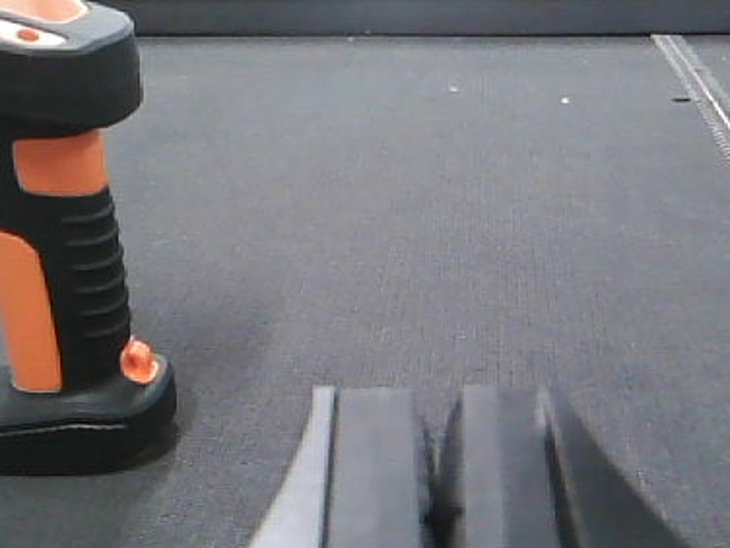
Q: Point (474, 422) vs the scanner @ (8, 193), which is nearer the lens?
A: Point (474, 422)
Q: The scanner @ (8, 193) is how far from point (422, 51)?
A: Approximately 60.1 cm
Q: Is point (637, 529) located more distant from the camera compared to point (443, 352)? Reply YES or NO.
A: NO
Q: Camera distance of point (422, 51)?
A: Approximately 86.9 cm
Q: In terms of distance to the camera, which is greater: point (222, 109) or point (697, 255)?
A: Point (222, 109)
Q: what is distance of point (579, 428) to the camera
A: Approximately 10.3 cm
